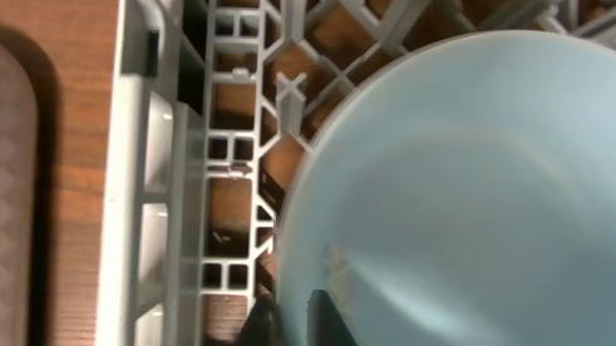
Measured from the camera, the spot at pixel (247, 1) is 22.8 cm away.
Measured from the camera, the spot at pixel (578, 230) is 12.1 cm away.
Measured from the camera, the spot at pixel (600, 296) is 11.8 cm away.
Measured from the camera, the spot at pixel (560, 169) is 11.9 cm away.
